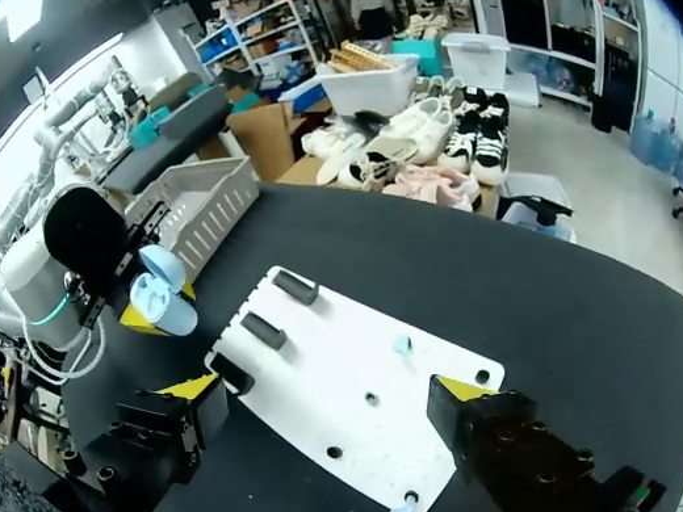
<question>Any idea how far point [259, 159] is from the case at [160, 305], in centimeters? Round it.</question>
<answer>The distance is about 164 cm.</answer>
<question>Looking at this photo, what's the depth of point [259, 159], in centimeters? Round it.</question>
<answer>Somewhere near 159 cm.</answer>
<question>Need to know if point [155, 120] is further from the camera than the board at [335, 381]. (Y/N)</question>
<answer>Y.</answer>
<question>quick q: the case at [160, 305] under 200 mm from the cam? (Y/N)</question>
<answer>Y.</answer>
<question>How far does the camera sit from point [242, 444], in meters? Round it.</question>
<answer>Roughly 0.23 m.</answer>
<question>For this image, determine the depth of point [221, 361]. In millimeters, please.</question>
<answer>266 mm or so.</answer>
